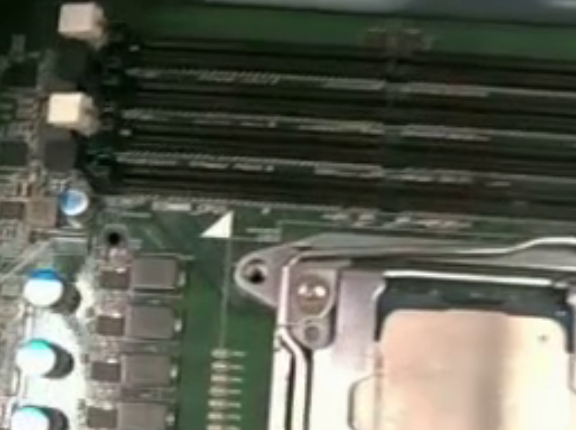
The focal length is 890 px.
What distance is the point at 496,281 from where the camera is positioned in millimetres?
194

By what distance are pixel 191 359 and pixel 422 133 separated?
2.88 inches

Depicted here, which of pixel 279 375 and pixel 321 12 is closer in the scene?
pixel 279 375

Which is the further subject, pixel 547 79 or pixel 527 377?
pixel 547 79

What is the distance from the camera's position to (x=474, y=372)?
18.6cm

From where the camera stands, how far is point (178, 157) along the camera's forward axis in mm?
204

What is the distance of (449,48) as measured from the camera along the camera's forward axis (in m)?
0.211

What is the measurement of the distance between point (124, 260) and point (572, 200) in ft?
0.333

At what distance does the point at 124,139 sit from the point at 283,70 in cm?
4.0

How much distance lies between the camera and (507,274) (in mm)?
196

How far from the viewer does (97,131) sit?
7.71 inches

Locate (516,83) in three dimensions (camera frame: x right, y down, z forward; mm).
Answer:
(52, -30, 207)

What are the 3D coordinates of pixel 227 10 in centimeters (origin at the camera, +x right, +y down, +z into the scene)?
(-1.4, -4.8, 21.4)

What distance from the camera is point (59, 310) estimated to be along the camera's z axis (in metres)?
0.195

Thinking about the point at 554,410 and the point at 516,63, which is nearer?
the point at 554,410

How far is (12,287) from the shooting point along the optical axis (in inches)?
7.83

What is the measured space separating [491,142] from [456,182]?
0.041 feet

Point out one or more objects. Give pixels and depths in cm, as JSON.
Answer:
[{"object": "cpu", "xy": [467, 424], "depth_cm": 18.4}]
